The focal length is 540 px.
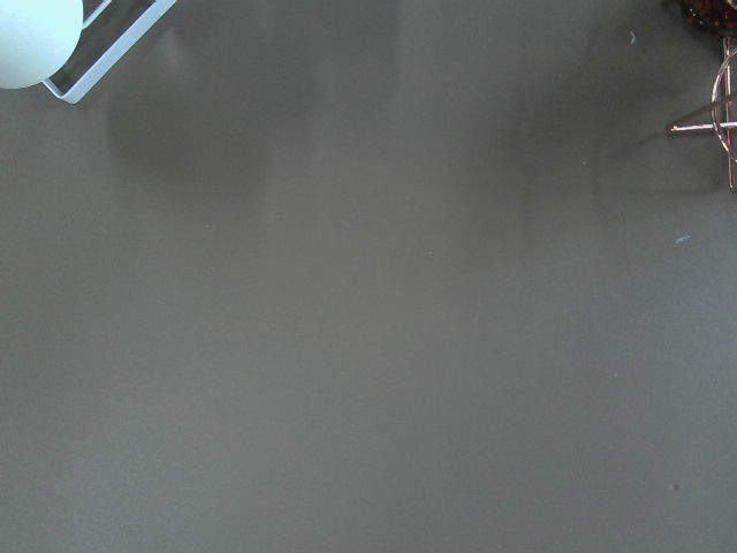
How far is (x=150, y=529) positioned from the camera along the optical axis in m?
0.384

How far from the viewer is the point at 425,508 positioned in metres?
0.372

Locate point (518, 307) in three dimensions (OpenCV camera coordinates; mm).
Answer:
(101, 19, 363)

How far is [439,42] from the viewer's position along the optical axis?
358 millimetres

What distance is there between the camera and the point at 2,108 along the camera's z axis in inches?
14.82

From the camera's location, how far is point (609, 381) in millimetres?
362

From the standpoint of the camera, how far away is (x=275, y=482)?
1.238 ft

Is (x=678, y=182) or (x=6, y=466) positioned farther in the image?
(x=6, y=466)

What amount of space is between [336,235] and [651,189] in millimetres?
212

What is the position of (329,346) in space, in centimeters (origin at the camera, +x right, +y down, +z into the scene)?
(-2.7, 4.6, 37.1)

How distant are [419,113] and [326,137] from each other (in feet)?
0.213

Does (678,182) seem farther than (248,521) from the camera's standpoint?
No

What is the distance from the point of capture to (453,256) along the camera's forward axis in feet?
1.195

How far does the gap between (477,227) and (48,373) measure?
0.320 metres

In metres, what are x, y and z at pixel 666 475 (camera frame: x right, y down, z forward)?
(0.202, 0.133, 0.363)

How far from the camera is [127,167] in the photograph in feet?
1.225

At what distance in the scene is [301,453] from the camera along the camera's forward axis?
14.79 inches

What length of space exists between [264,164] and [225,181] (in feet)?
0.098

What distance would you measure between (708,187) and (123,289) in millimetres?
404

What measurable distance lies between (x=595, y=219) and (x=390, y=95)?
0.527ft
